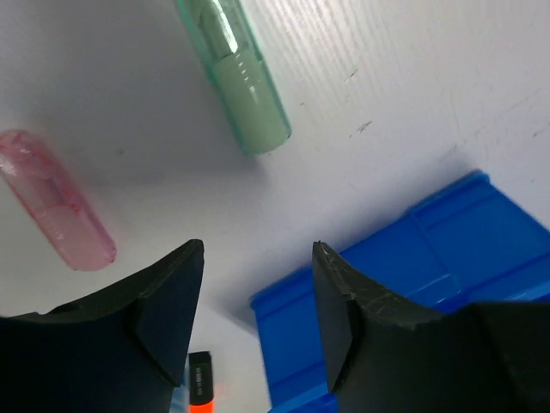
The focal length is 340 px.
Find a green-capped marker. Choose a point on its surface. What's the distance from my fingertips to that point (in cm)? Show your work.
Where the fingertips would meet: pixel (256, 247), depth ≈ 14.9 cm
Green-capped marker: pixel (218, 27), depth ≈ 13.3 cm
Ahead = object depth - fingertip depth = 13.3 - 14.9 = -1.6 cm
Right of the fingertips ≈ -1.4 cm
Down from the fingertips ≈ -8.9 cm
Distance = sqrt(ahead^2 + right^2 + down^2) = sqrt((-1.6)^2 + (-1.4)^2 + (-8.9)^2) = 9.2 cm
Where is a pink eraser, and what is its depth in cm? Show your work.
Position in the image: (37, 178)
Opposite edges: (31, 216), (74, 185)
Span in pixels = sqrt((74 - 31)^2 + (216 - 185)^2) = 53 px
Real span ≈ 2.5 cm
Depth = focal length * real span / span in pixels = 340 * 2.5 / 53 = 16.0 cm
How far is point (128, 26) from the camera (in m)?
0.132
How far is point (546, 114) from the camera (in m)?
0.201
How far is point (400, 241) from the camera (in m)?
0.221
